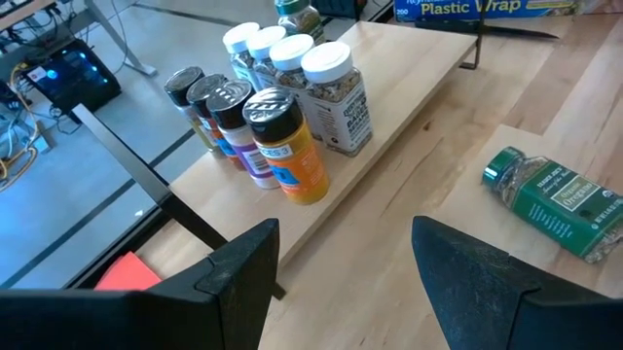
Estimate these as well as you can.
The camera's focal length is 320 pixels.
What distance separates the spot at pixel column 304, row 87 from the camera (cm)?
30.1 centimetres

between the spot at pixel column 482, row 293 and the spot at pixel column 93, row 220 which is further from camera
The spot at pixel column 93, row 220

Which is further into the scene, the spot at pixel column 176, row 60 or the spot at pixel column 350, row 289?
The spot at pixel column 176, row 60

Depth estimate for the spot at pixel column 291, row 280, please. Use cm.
31.6 centimetres

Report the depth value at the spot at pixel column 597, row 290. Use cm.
24.0 centimetres

